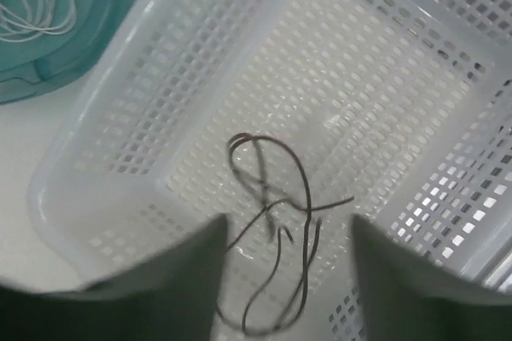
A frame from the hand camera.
[request] How far in front of the tool tip does the white perforated basket at pixel (406, 95) sit along the gripper's axis, ignoring sideways offset? Reply in plain English.
[reply] Looking down the gripper's axis, the fingertips are behind the white perforated basket at pixel (406, 95) by 0.167 m.
[request] The teal tub at pixel (90, 50): how far in front of the fingers, along the direction the hand points? Reply in plain English.
[reply] The teal tub at pixel (90, 50) lies ahead of the gripper tips, along the gripper axis, by 0.155 m.
[request] After going 0.1 m forward, am I still short of the whitish coil at pixel (36, 0)? (yes/no)
[reply] yes
